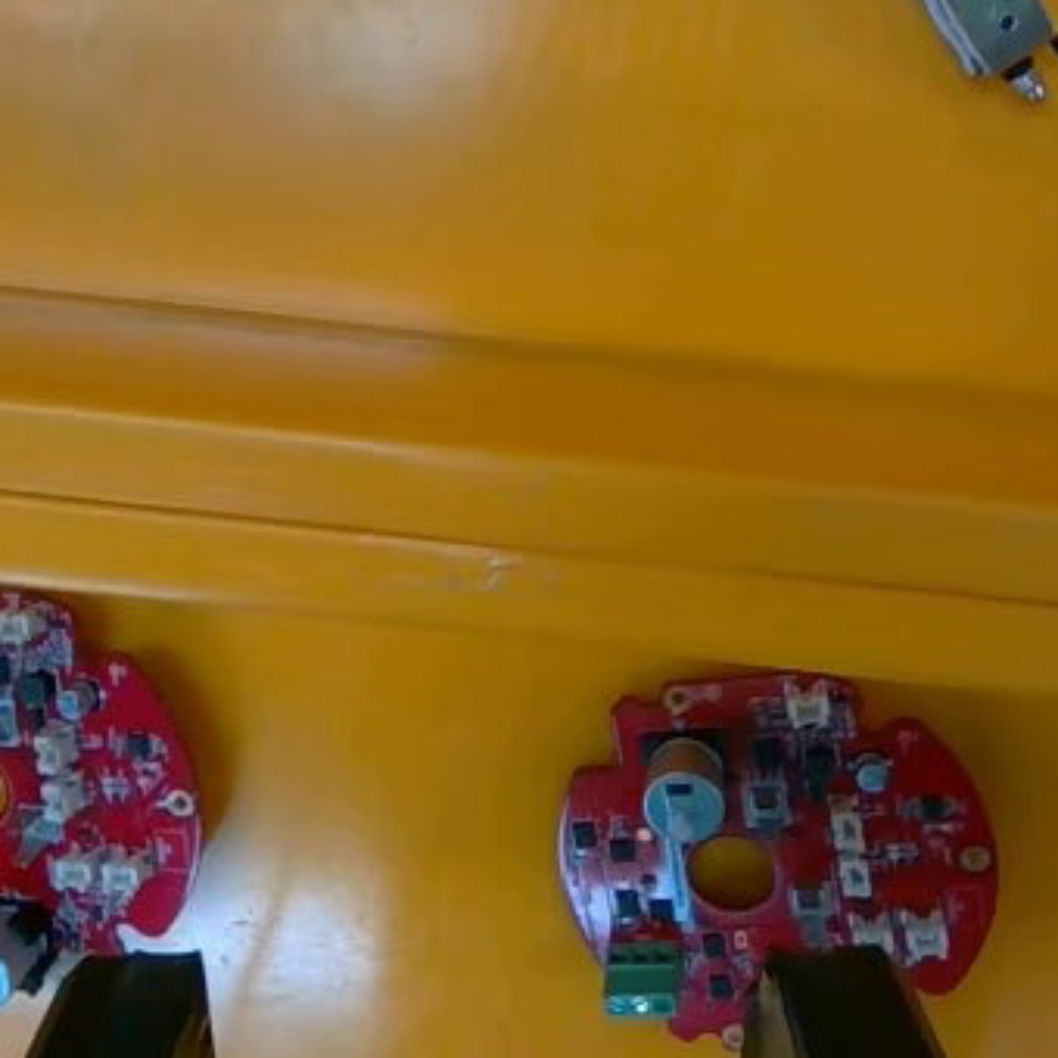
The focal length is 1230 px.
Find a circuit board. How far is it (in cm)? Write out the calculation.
Location: (826, 826)
Opposite edges: (571, 900), (974, 795)
Span in pixels = sqrt((974 - 571)^2 + (900 - 795)^2) = 416 px
Real span ≈ 8.9 cm
Distance from the camera = focal length * real span / span in pixels = 1230 * 8.9 / 416 = 26.3 cm
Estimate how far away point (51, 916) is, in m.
0.268
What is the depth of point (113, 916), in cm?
26.5
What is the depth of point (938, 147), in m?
0.233
